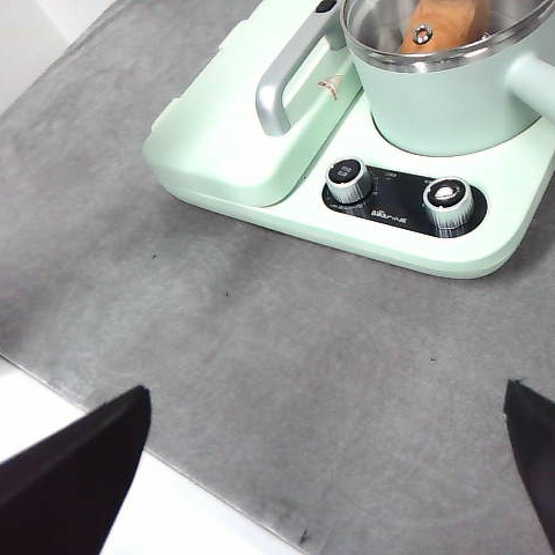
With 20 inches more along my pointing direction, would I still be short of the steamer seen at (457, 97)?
no
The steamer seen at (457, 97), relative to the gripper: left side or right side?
right
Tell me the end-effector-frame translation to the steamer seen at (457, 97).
3.5 inches to the right, then 2.2 inches up, then 10.9 inches forward
